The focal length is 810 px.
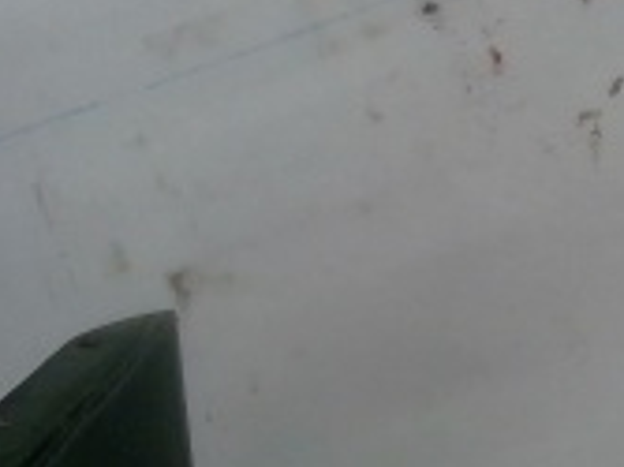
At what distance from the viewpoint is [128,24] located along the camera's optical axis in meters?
0.175

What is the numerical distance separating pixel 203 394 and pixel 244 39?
0.239ft

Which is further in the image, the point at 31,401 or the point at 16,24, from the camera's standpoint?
the point at 16,24

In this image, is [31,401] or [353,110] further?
[353,110]

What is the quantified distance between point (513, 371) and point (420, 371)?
0.019 metres

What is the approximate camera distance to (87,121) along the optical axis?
0.174 metres

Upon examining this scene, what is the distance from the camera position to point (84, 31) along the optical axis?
176 mm

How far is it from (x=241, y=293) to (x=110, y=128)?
0.042 metres

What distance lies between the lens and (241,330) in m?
0.168

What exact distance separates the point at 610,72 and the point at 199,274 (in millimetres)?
95

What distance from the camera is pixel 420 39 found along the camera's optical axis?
0.170 m

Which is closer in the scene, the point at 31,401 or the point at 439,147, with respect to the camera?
the point at 31,401

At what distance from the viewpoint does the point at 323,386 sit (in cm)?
16.5

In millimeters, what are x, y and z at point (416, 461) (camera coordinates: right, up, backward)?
(22, -47, -163)

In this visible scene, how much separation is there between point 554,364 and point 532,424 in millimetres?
13

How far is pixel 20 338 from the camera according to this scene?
0.560 feet

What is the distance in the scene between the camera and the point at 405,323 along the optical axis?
0.165 m

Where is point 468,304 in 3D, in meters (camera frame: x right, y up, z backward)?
(0.033, -0.015, -0.165)

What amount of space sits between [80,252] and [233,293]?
0.104 feet

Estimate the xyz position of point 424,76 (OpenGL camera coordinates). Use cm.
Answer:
(2.4, 3.2, -16.9)

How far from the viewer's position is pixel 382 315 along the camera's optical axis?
0.544ft
